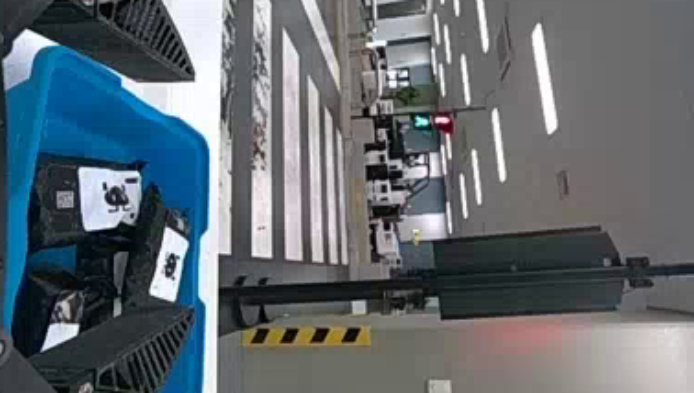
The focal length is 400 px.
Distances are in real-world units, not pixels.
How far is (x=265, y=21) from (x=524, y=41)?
3.475 meters

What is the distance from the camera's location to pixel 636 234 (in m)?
2.980

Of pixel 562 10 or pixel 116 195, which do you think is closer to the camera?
pixel 116 195

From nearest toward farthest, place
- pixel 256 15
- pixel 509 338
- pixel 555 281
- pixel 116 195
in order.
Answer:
pixel 116 195 → pixel 555 281 → pixel 509 338 → pixel 256 15

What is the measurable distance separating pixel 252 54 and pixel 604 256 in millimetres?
2577

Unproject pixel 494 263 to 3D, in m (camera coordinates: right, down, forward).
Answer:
(0.609, 0.276, 1.657)

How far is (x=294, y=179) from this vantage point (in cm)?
386.4

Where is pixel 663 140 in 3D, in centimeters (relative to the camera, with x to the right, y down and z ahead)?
(205.8, -36.5, 260.1)

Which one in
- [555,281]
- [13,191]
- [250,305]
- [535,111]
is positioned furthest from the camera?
[535,111]

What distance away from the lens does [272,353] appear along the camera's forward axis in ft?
7.945

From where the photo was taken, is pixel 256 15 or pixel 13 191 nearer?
pixel 13 191

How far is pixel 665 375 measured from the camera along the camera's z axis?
2072 mm

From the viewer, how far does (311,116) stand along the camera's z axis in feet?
15.603

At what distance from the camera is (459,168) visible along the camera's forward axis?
7609 mm

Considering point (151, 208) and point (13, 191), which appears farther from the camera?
point (151, 208)

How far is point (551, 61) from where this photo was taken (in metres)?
4.276

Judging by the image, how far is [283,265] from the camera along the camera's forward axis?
11.145 feet

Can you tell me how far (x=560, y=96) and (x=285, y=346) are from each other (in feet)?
12.026

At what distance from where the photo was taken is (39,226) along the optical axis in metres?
0.304

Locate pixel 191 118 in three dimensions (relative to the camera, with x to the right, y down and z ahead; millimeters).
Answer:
(-241, -121, 611)

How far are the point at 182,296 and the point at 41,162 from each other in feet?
0.676

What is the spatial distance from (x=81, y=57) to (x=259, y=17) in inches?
126.27

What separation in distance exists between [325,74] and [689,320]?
495.4 centimetres
